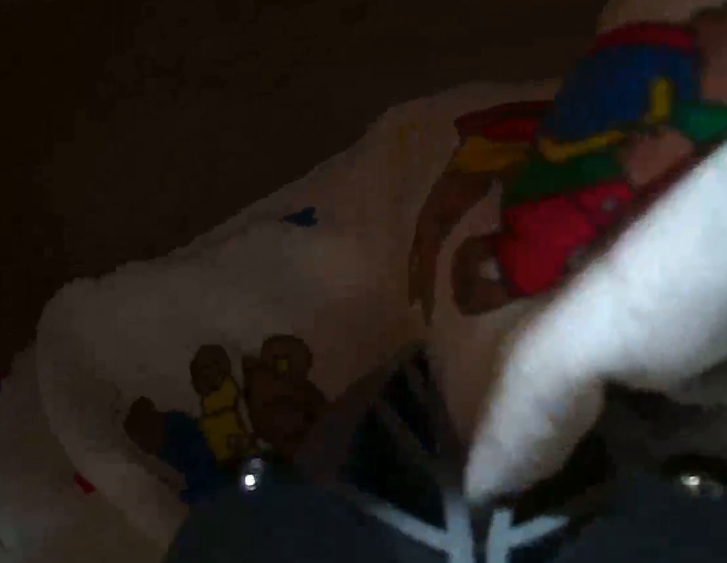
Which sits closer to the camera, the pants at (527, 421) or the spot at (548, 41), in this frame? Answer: The pants at (527, 421) is closer to the camera.
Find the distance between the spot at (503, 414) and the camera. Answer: That's 8.5 cm.
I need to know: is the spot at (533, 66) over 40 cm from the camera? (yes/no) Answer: no
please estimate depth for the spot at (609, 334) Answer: 7.4 cm.
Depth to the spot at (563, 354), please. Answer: That's 7.8 cm.
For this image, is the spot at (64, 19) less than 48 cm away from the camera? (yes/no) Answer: yes
